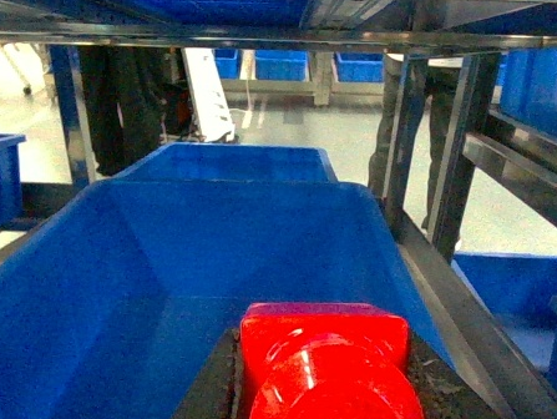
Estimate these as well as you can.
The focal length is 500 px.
dark blue crate pixel: (99,322)
estimated depth of the spot at (72,255) (cm): 51
